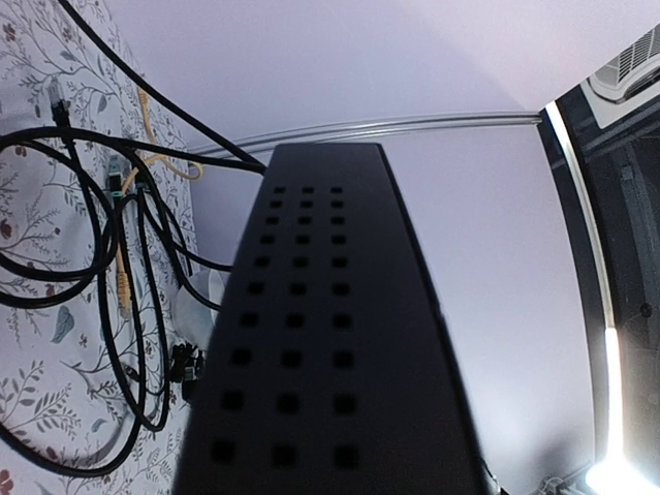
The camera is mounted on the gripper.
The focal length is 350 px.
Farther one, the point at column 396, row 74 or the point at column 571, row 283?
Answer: The point at column 571, row 283
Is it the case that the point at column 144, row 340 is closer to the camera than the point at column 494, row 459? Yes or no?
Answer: Yes
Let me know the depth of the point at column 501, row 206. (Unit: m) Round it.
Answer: 0.81 metres
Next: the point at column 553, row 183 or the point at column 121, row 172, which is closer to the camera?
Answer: The point at column 121, row 172
